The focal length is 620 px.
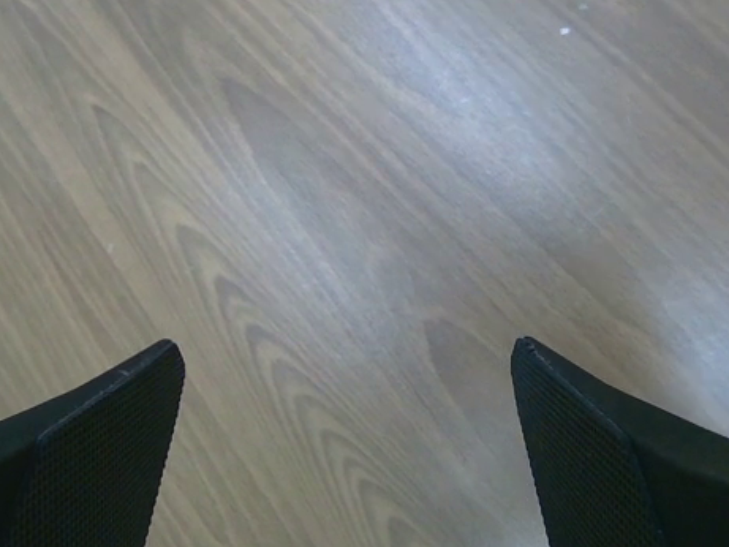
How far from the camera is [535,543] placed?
24.3 centimetres

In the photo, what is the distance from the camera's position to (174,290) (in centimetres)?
31.4

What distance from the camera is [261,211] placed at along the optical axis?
297 mm

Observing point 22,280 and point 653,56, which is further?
point 22,280

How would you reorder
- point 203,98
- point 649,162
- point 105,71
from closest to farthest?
point 649,162
point 203,98
point 105,71

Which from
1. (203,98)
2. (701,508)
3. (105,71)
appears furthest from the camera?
(105,71)

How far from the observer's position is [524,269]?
25.0 cm

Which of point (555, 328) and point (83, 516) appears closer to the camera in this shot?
point (83, 516)

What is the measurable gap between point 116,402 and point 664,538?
3.52 inches

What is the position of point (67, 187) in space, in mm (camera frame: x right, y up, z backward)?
(-166, 48, -345)

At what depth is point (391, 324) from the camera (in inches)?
10.62

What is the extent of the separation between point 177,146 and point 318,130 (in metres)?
0.080

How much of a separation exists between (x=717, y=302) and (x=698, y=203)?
0.122ft

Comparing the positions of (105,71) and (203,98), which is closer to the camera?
(203,98)

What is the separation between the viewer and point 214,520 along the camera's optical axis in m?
0.299

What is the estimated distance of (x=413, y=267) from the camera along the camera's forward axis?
267mm

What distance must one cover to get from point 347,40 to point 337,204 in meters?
0.076

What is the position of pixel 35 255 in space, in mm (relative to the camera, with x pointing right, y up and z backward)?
(-187, 10, -352)

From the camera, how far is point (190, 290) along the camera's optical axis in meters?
0.310

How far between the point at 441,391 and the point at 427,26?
0.158 m

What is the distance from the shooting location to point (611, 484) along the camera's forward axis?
90mm

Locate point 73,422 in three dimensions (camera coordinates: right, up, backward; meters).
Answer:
(-0.045, -0.023, -0.097)
